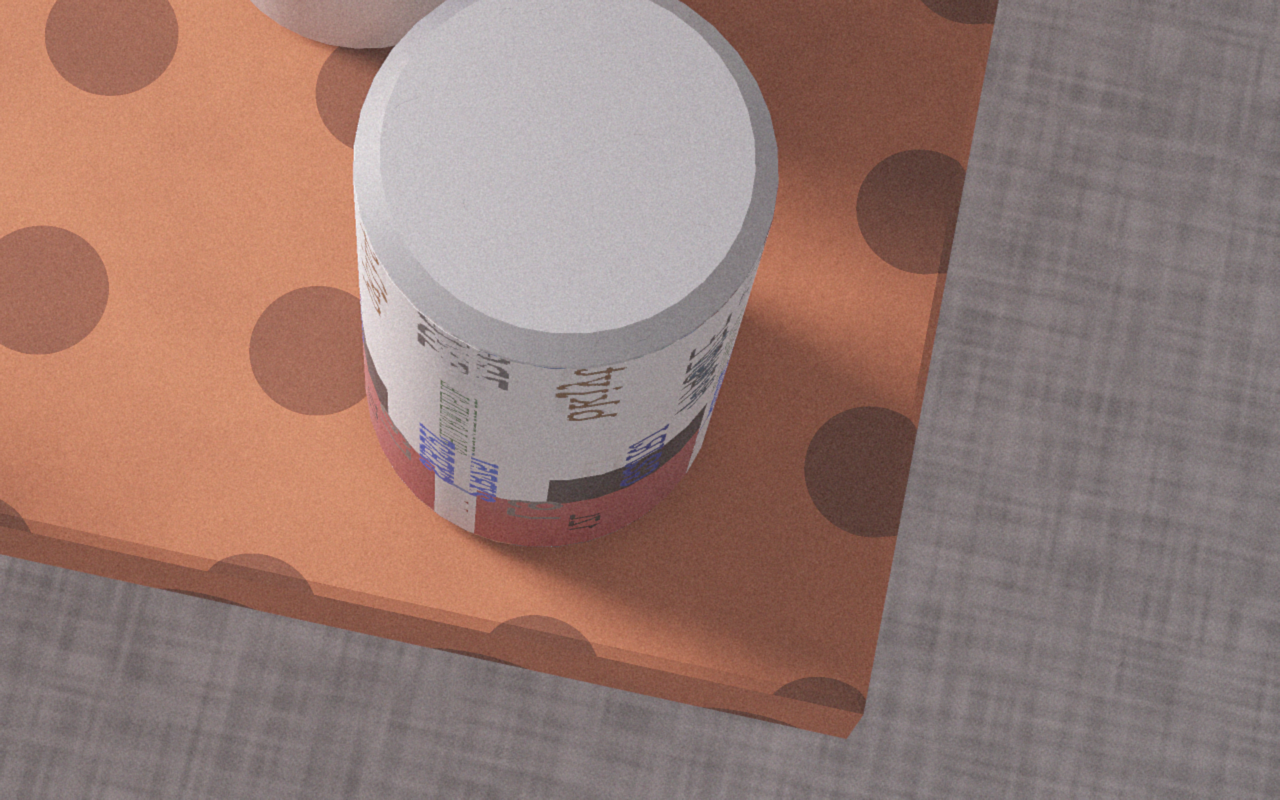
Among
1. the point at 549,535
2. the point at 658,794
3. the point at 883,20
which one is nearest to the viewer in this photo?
the point at 549,535

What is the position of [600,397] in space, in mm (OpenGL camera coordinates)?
(-6, 0, -499)

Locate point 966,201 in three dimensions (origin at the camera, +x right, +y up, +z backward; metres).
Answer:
(0.150, 0.091, -1.454)

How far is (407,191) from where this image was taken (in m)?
0.484

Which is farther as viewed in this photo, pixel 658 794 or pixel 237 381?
pixel 658 794

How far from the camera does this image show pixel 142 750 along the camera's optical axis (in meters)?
1.357

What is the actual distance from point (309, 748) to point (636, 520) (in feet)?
2.586

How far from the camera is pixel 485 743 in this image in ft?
4.488

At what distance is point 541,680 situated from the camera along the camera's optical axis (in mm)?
1377

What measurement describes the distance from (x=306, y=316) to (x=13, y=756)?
2.603 ft

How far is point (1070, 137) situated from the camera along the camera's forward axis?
1467 millimetres

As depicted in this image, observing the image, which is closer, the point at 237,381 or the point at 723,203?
the point at 723,203

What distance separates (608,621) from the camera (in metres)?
0.591

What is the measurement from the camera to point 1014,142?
57.65 inches

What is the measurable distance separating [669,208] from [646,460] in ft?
0.249

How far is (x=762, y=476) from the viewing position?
1.973 ft

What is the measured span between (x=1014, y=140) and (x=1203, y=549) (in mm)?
209

